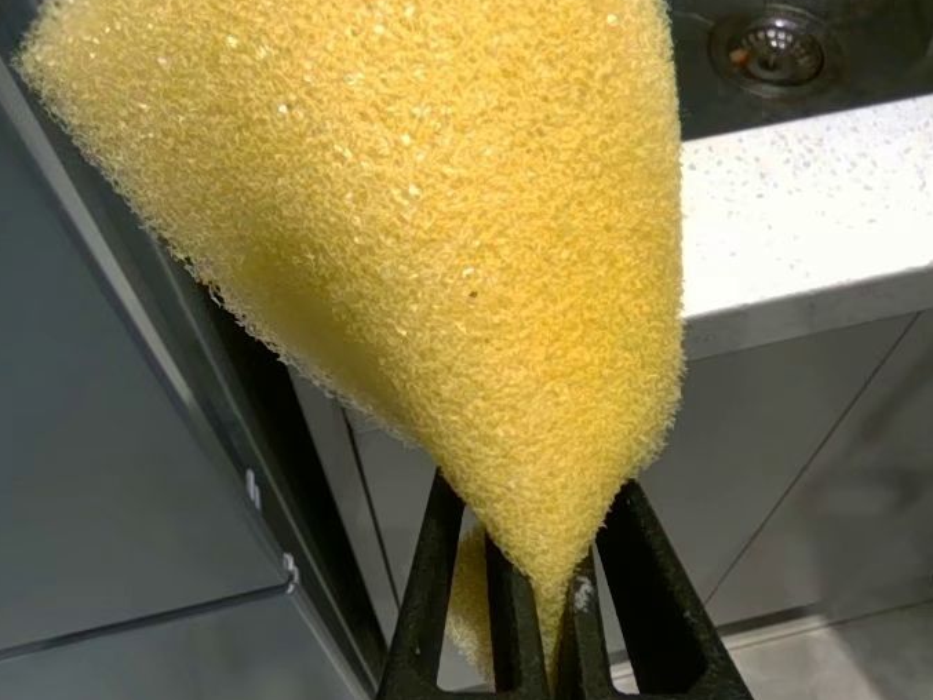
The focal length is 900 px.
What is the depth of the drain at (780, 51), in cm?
80.4
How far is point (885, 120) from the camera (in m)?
0.44
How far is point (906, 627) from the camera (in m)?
1.17
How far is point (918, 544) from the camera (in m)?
0.90
